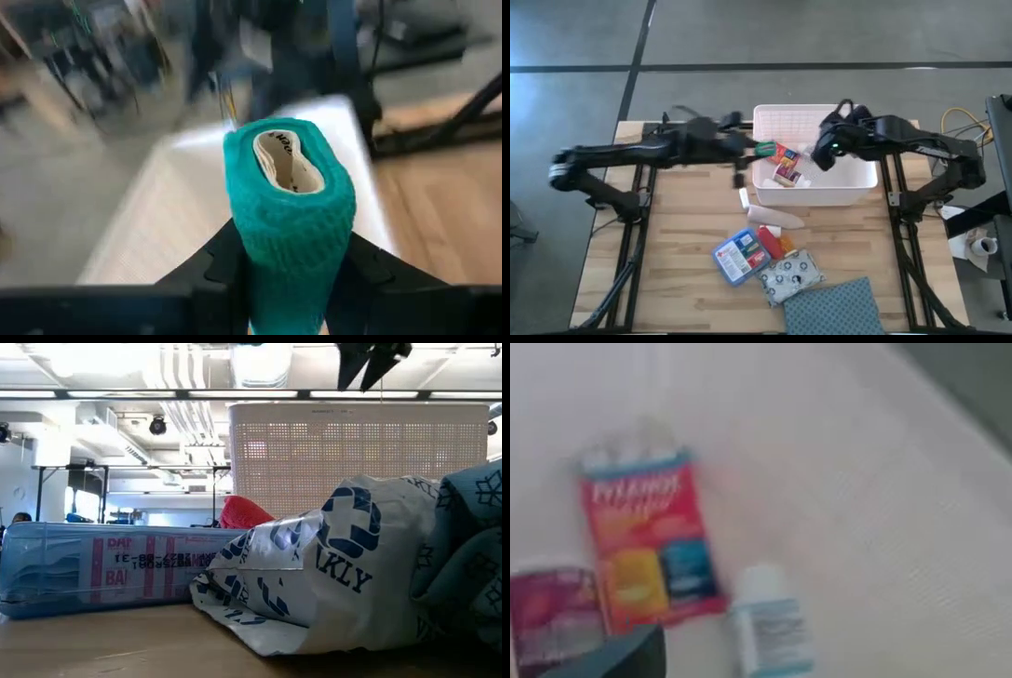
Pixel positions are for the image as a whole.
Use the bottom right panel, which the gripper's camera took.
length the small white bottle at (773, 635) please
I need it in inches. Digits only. 3.2
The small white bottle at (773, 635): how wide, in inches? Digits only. 2.1
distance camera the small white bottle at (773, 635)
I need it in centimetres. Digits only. 39.9
